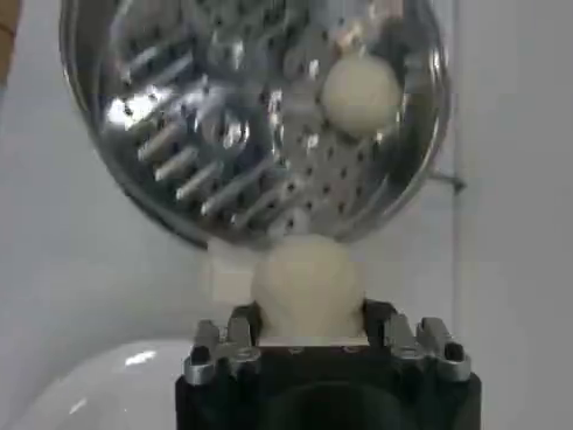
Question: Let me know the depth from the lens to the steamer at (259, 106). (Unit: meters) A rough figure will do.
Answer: 0.35

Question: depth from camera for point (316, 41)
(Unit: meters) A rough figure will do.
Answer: 0.38

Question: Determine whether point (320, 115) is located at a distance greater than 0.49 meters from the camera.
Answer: No

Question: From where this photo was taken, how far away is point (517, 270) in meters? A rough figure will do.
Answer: 0.43

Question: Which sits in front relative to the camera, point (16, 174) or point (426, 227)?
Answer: point (16, 174)

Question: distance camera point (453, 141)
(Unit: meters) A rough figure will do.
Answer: 0.57

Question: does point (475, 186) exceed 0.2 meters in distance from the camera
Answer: Yes

